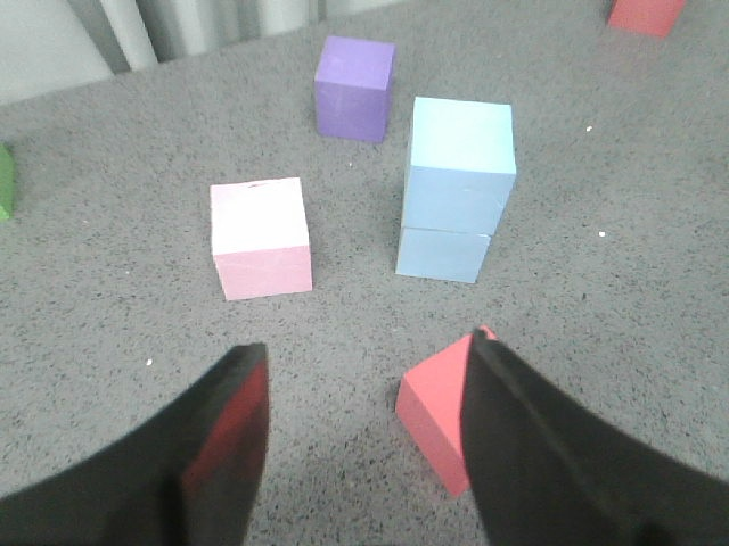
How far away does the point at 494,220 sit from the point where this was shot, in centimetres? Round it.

Roughly 35 cm from the viewpoint.

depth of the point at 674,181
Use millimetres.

The depth is 484 mm.

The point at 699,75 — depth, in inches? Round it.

Roughly 22 in.

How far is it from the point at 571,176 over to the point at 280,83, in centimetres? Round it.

My estimate is 28 cm.

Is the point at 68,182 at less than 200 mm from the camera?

no

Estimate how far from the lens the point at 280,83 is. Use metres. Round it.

The camera is 0.54 m from the point at 280,83.

